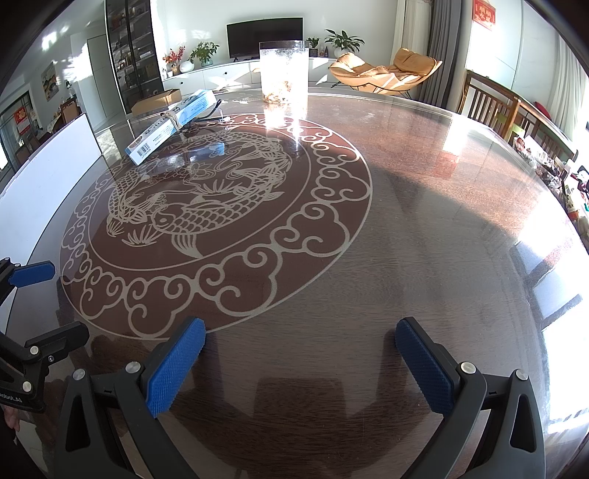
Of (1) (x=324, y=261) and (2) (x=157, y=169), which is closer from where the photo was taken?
(1) (x=324, y=261)

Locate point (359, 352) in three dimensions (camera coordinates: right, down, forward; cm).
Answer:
(3.2, 5.2, 10.8)

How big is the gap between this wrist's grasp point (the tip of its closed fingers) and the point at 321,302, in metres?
0.01

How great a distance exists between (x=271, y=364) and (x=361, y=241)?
97mm

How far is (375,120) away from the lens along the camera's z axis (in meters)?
0.29

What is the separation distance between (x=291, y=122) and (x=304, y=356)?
0.929ft

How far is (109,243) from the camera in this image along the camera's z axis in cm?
15.2

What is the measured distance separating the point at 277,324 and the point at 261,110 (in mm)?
334

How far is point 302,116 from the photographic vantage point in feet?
0.95

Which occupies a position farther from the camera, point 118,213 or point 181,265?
point 118,213

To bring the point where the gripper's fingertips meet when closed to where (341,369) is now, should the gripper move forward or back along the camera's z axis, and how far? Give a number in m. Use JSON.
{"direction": "back", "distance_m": 0.026}

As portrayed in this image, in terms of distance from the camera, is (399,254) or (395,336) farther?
(399,254)

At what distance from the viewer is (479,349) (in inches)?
3.95

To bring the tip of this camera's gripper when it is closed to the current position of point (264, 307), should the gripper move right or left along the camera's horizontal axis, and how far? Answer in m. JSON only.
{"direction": "left", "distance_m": 0.020}

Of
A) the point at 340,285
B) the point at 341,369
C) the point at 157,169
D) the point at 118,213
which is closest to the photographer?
the point at 341,369

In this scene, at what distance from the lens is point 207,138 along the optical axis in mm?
255

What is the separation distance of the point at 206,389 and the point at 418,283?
0.14 meters

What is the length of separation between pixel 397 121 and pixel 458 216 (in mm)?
221

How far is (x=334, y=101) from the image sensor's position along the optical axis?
34.2 centimetres

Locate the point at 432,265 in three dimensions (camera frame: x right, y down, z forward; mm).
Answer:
(93, 9, 138)

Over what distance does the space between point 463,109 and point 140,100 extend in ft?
12.20

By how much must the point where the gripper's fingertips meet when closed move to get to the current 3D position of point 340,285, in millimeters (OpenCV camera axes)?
(24, -18, 2)

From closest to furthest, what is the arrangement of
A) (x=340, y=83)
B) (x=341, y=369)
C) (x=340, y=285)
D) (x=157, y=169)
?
(x=341, y=369)
(x=340, y=285)
(x=157, y=169)
(x=340, y=83)

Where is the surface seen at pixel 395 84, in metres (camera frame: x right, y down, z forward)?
(0.739, -1.279, 1.250)

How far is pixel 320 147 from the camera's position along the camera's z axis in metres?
0.23

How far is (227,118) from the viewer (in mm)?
296

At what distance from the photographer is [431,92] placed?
5.272ft
